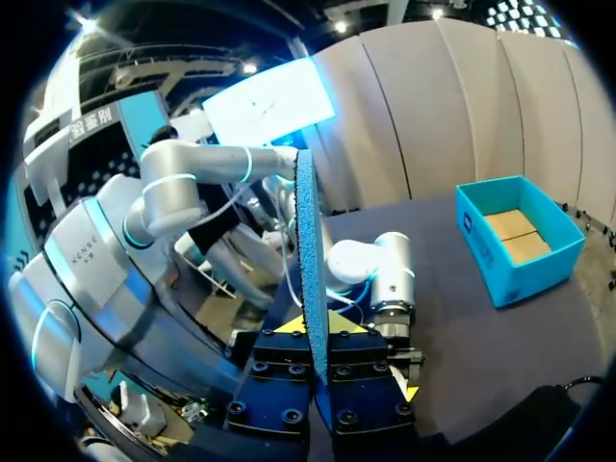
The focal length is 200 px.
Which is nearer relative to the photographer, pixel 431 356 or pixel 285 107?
pixel 431 356

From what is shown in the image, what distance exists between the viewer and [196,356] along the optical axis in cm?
56.3

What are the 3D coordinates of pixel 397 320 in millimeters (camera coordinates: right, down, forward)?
(141, 157, 336)

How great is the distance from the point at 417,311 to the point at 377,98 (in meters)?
1.660

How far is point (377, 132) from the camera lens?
1.582 m

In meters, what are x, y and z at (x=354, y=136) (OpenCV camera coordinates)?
(0.305, -0.939, 1.713)

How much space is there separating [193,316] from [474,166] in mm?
3287

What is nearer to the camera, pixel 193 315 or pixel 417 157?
pixel 417 157

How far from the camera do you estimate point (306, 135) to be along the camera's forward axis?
186.9 cm

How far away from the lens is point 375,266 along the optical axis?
429 millimetres

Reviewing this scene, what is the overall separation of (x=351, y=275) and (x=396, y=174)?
1635 mm

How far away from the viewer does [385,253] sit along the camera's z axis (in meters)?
0.437

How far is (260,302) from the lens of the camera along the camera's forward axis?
4.738 ft

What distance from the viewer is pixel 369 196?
2067mm

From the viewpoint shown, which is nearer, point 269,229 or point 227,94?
point 227,94

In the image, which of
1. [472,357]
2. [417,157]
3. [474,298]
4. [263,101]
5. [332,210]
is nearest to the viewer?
[472,357]

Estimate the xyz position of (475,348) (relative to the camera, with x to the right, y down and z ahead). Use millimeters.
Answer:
(319, 233, 280)

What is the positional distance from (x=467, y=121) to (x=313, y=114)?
1299 millimetres

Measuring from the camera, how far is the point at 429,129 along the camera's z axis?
132.8 centimetres

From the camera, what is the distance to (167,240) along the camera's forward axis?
0.503 meters

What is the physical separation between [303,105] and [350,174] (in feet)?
2.802

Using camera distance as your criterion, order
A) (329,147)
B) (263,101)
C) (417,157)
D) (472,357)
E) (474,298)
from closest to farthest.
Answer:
(472,357), (474,298), (263,101), (417,157), (329,147)

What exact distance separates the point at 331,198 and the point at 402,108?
1.276 meters
